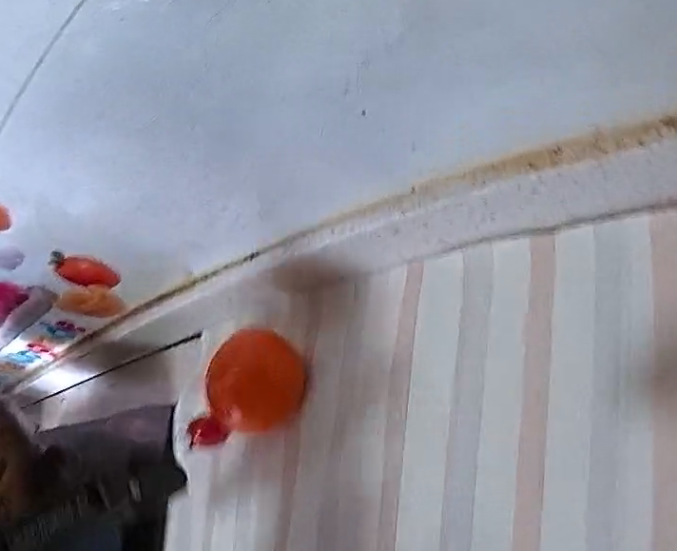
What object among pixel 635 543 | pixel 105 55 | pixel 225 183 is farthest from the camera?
pixel 225 183

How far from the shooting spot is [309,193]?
1.054ft

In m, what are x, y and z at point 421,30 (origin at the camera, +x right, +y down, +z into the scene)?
(0.025, -0.094, 0.210)

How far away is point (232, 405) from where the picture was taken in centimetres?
34.3

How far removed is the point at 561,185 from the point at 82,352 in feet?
1.720

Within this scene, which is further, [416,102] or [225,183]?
[225,183]

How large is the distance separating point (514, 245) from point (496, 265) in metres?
0.014

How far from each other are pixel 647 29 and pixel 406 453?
0.742 feet

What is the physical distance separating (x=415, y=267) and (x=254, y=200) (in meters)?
0.101

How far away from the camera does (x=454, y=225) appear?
0.996 ft

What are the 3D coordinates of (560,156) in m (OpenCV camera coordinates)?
(0.095, -0.057, 0.248)

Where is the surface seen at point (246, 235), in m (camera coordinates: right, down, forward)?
(-0.059, -0.027, 0.372)

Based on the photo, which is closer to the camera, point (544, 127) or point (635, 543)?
point (635, 543)

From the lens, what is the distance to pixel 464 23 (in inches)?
7.97

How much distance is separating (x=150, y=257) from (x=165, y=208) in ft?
0.235

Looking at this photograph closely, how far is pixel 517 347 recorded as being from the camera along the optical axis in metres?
0.269

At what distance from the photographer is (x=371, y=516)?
0.940 feet

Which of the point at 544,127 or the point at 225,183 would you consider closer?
the point at 544,127

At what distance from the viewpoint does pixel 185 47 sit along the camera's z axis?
0.231 metres

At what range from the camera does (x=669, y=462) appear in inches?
7.68

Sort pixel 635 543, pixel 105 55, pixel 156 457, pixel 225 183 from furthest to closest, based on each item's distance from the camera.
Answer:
pixel 156 457
pixel 225 183
pixel 105 55
pixel 635 543

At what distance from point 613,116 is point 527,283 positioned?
0.314 feet

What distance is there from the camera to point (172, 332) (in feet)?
1.641
